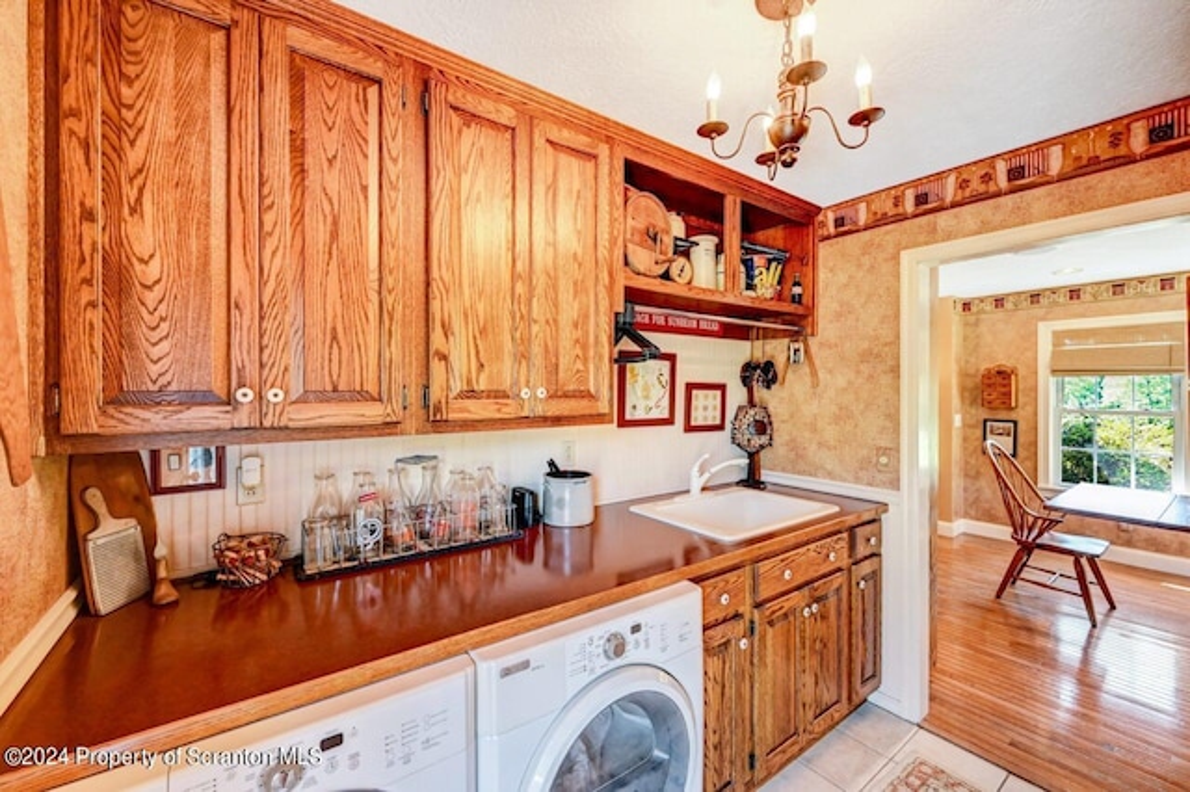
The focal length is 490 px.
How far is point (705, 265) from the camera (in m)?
2.031
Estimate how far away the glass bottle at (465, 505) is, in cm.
161.0
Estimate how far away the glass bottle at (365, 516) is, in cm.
142.5
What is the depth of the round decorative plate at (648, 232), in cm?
183.4
